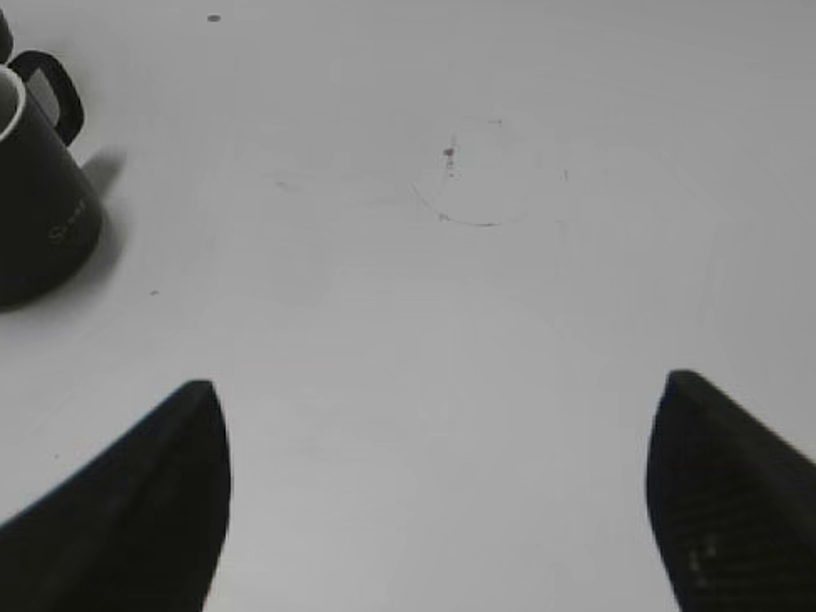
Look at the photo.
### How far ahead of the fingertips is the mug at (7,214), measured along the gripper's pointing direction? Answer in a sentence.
The forward offset of the mug at (7,214) from the gripper's fingertips along the gripper's pointing direction is 24.5 centimeters.

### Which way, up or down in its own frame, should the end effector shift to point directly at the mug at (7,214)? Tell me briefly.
It's down in the gripper's frame.

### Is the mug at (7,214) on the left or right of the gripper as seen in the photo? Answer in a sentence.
From the hand's current position, the mug at (7,214) is to the left.

